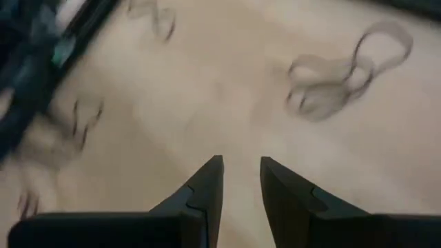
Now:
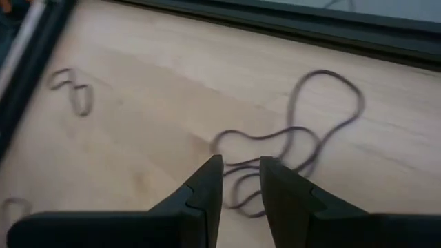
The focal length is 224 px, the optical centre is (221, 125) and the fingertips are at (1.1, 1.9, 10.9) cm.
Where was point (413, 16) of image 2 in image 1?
out of view
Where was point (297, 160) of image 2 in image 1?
[354, 85]
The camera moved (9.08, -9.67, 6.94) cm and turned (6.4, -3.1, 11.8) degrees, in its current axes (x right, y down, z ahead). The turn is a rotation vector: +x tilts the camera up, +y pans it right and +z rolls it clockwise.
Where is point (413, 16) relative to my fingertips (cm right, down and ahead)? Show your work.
Same point in image 1: out of view, so can't triangulate
Depth by eye ≈ 14.8 cm
Right of the camera ≈ 12.8 cm
Down from the camera ≈ -7.3 cm
From the fingertips = (right, down, depth) − fingertips = (12.8, -7.3, 14.8) − (1.1, 1.9, 10.9) = (11.7, -9.2, 3.9) cm
Between the fingers? no
